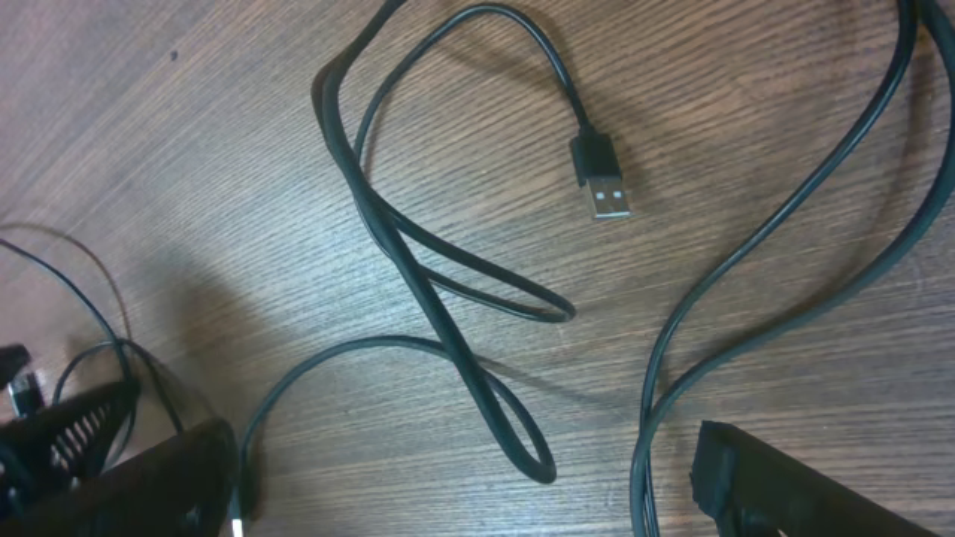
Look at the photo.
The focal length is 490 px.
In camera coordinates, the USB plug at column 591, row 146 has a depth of 6 inches.
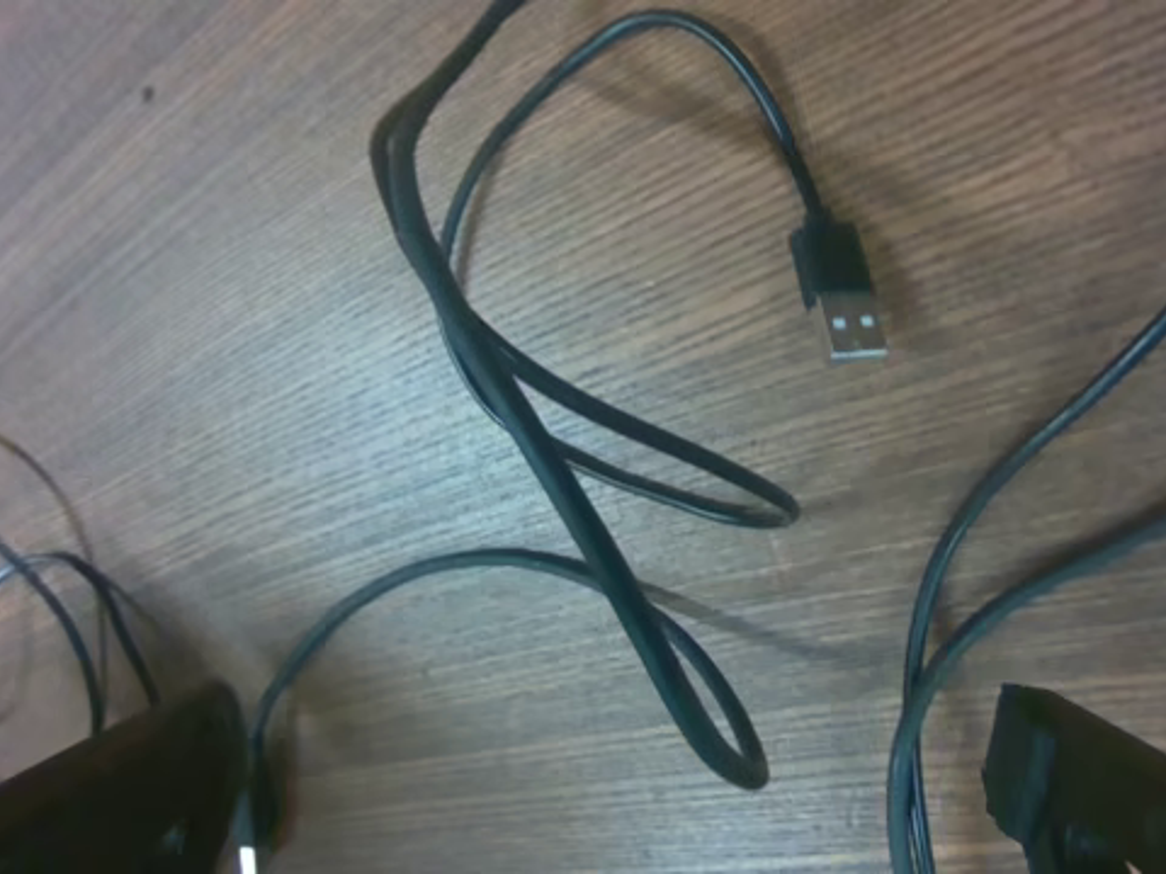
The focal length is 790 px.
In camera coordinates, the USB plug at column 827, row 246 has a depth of 6 inches.
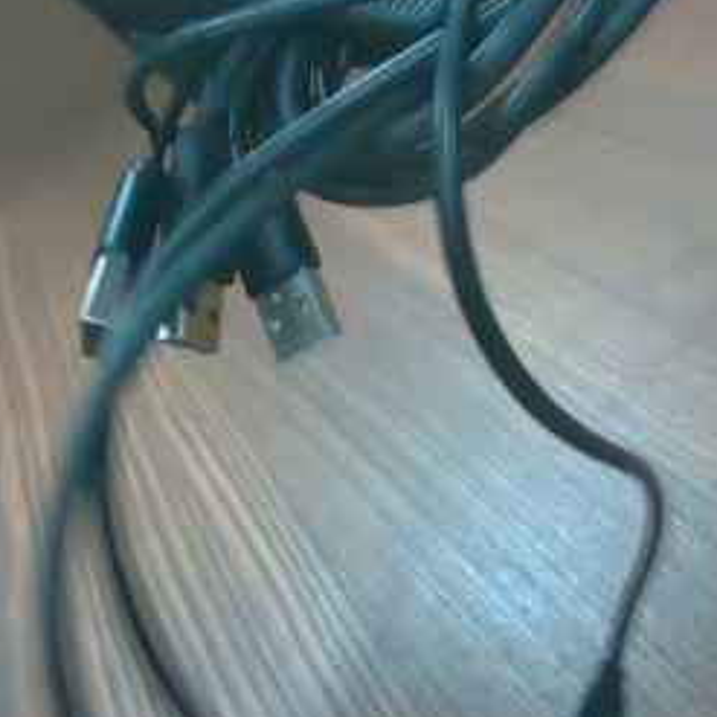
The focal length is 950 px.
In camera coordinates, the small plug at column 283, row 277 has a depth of 6 inches.
